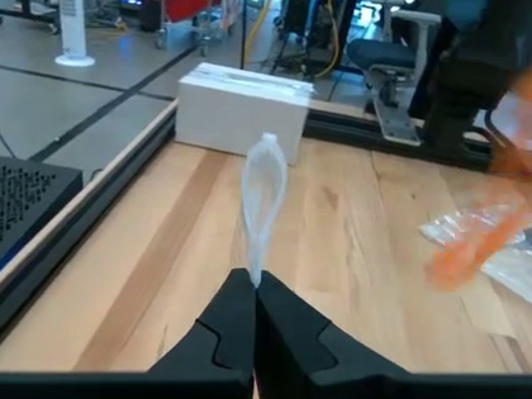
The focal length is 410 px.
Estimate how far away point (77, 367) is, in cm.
25.8
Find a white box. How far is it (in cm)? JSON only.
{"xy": [238, 104], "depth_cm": 48.7}
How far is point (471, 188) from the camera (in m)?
0.52
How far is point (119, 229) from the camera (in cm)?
37.4
